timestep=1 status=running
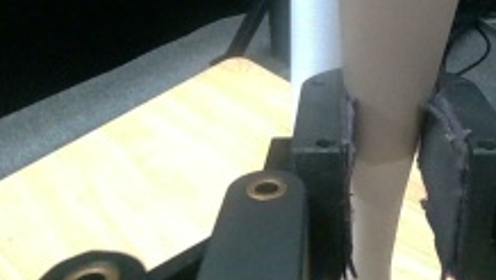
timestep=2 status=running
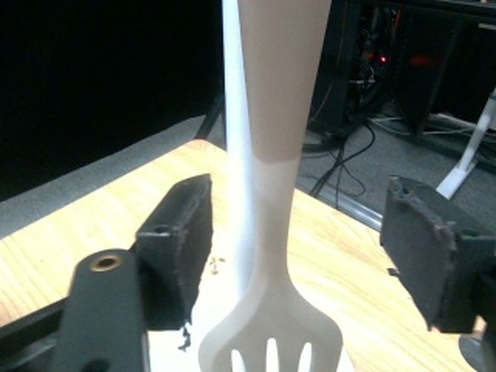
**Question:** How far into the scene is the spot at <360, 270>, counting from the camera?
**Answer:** 0.424m.

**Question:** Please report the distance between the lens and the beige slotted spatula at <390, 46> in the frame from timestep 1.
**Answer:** 0.077m.

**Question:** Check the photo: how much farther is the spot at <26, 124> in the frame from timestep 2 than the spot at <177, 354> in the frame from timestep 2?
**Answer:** 0.898m.

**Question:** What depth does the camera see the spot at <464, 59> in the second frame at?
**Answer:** 1.716m.

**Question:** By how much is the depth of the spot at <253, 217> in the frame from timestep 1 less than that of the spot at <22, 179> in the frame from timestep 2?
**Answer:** 1.247m.

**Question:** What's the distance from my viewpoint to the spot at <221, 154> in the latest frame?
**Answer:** 0.636m.

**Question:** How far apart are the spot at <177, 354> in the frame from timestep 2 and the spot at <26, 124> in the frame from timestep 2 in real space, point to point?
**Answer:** 1.214m.

